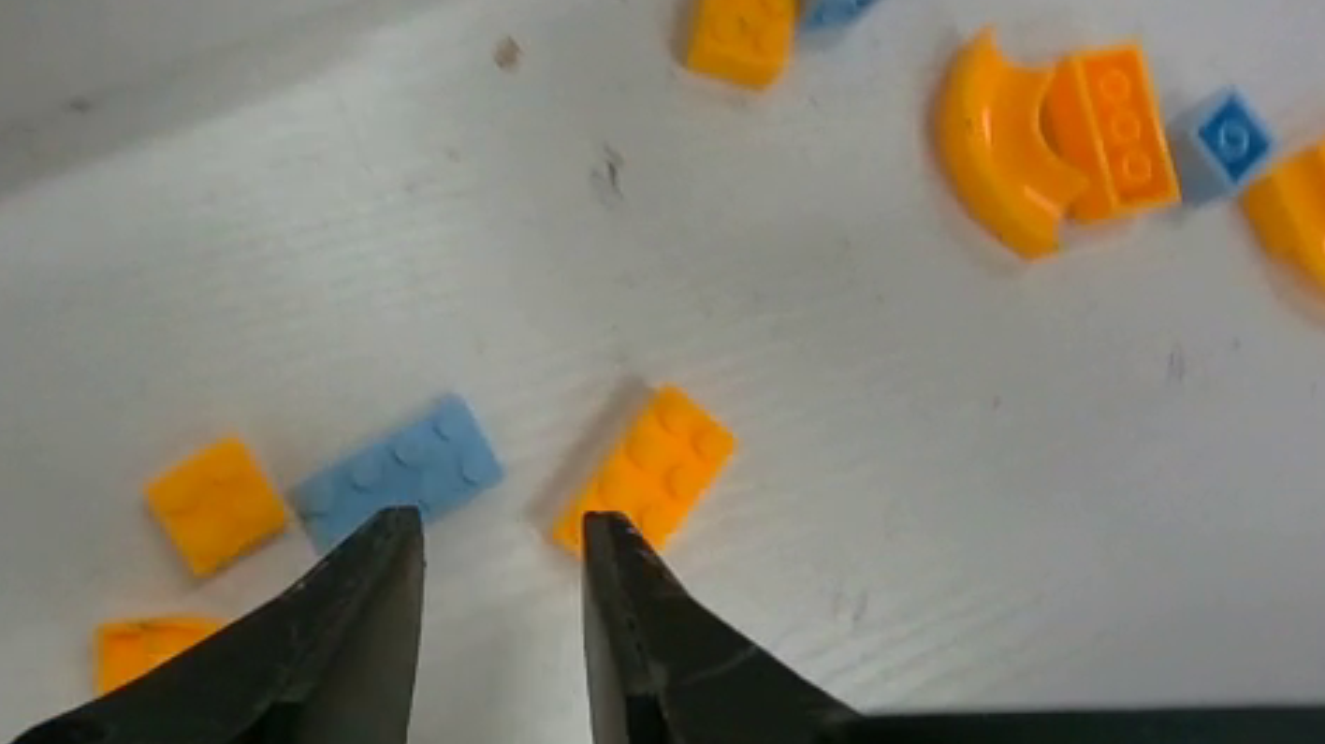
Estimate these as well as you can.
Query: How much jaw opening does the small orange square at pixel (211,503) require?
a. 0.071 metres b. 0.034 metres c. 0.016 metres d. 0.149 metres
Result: c. 0.016 metres
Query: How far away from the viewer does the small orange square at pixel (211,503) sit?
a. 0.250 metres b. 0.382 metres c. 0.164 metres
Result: c. 0.164 metres
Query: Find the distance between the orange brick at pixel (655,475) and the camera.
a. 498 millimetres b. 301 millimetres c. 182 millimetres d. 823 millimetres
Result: c. 182 millimetres
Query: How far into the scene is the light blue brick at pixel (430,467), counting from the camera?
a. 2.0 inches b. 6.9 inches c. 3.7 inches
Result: b. 6.9 inches
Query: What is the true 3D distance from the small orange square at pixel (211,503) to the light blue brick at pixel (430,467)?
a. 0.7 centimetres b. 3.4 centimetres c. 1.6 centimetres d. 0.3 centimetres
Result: b. 3.4 centimetres
